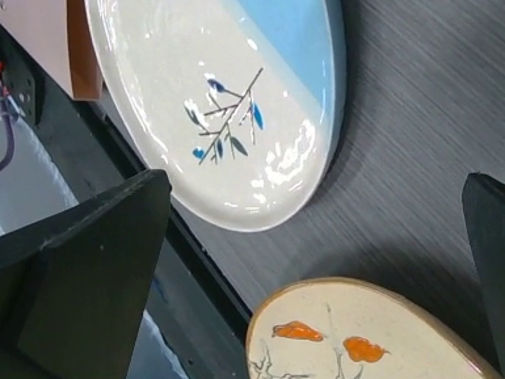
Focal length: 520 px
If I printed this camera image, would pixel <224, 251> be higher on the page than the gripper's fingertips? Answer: No.
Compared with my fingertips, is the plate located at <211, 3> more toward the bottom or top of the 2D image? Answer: The plate located at <211, 3> is nearer the top of the 2D image than the fingertips.
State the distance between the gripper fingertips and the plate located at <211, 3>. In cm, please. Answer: Close to 12.6cm.
